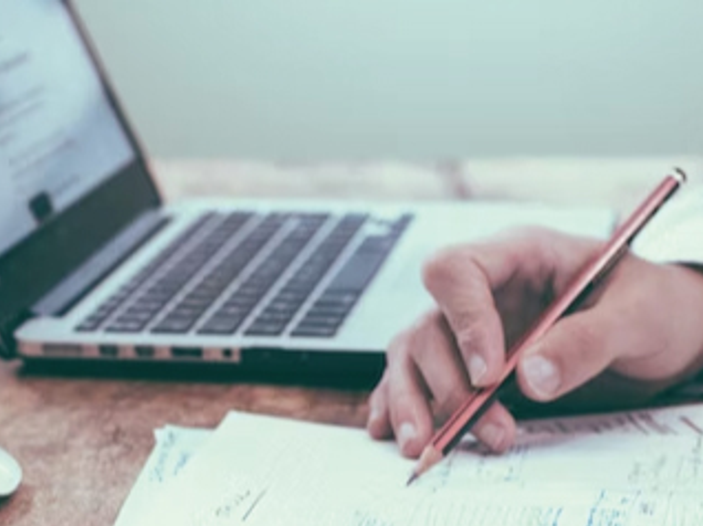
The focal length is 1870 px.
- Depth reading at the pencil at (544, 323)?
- around 64.4 centimetres
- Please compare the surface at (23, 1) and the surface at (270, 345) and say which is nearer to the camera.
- the surface at (270, 345)
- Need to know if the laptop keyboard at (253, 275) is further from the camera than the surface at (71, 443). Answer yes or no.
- yes
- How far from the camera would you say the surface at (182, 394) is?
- around 70.2 centimetres
